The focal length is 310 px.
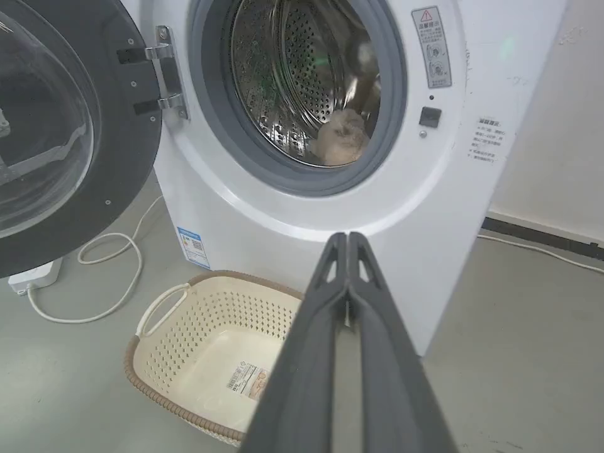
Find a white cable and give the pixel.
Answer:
[85,321]

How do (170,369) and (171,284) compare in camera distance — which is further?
(171,284)

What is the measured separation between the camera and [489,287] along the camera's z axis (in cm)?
74.9

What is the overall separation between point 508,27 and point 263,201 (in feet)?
1.43

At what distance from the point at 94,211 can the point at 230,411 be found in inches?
15.88

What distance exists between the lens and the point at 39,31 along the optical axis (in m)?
0.38

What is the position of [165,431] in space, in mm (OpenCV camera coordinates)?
(-230, 347, 541)

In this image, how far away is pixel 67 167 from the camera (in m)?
0.42

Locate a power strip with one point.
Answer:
(34, 276)

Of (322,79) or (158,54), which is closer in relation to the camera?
(158,54)

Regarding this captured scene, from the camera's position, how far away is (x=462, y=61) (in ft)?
0.99

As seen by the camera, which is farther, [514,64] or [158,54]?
[158,54]

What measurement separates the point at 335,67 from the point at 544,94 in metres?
0.51

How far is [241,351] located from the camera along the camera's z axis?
0.65 meters

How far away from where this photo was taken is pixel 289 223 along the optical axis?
57.5 centimetres

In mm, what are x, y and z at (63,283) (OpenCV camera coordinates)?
(-592, 142, 826)

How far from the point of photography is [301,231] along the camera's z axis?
56.3 cm

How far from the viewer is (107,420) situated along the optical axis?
1.842 feet

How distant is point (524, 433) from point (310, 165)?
0.62 meters
